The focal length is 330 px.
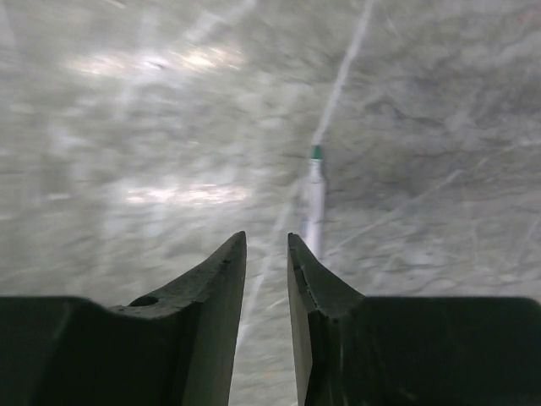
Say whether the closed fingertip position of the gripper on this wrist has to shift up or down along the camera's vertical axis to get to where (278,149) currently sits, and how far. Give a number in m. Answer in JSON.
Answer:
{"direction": "up", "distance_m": 0.048}

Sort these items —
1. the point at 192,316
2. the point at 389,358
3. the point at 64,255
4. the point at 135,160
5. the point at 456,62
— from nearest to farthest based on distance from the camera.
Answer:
1. the point at 389,358
2. the point at 192,316
3. the point at 456,62
4. the point at 135,160
5. the point at 64,255

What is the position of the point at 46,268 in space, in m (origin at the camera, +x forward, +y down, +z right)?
(0.230, 0.047, -0.162)

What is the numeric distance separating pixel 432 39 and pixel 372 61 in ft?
0.102

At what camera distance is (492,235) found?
0.201 meters

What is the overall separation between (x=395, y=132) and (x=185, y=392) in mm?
164

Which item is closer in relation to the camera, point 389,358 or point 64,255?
point 389,358

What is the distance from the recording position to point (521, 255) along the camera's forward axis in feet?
0.670

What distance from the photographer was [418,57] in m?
0.171

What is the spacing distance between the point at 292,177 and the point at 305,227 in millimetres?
34

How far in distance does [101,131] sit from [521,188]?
24.7cm

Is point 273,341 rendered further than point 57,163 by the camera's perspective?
Yes

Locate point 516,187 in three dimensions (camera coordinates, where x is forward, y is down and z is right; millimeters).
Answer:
(190, -8, 139)

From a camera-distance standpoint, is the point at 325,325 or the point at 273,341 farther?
the point at 273,341

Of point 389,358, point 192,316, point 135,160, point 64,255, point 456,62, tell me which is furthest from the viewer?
point 64,255

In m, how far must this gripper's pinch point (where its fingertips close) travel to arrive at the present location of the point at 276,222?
0.058

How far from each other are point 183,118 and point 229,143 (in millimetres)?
30

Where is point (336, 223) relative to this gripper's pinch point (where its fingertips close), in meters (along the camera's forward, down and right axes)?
(0.056, -0.005, 0.042)

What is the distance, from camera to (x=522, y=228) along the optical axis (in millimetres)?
198

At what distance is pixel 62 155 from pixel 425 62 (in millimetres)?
216

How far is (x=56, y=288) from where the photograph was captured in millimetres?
235

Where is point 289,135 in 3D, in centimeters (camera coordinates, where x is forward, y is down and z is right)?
(18.9, -3.7, 0.7)

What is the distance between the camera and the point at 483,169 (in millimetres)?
188

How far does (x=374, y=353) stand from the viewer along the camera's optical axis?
0.101 ft

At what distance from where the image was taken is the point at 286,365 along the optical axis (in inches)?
9.68

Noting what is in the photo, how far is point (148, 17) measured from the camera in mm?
173

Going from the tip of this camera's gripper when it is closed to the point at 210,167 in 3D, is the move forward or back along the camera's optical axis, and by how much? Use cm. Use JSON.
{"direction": "forward", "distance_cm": 4.9}
